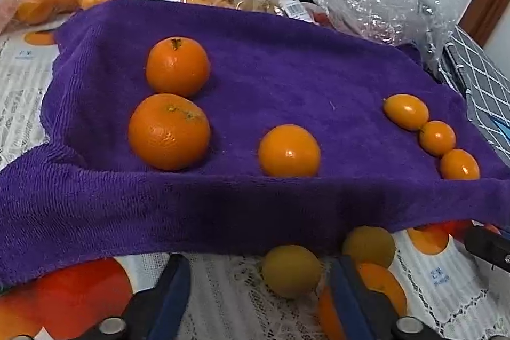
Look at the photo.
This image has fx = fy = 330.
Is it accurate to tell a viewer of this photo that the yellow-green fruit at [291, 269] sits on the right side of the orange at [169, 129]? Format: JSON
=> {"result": "yes"}
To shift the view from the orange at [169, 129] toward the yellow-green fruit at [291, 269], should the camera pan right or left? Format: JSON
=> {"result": "right"}
